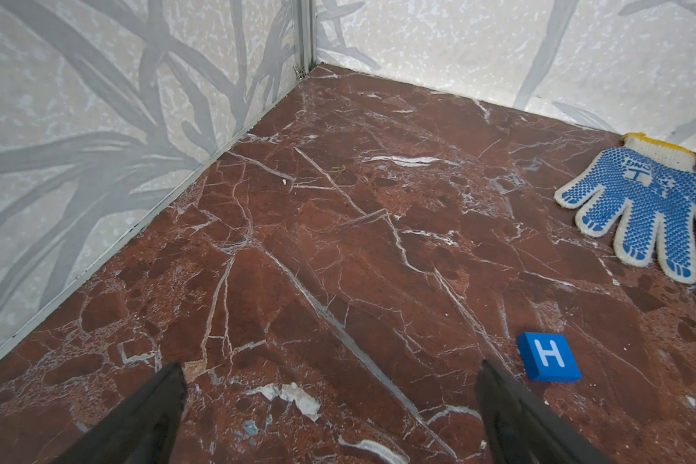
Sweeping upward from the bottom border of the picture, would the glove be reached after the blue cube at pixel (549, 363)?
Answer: Yes.
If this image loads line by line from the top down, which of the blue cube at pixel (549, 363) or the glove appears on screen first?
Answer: The glove.
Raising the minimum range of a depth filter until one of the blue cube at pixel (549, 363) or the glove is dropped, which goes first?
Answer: The blue cube.
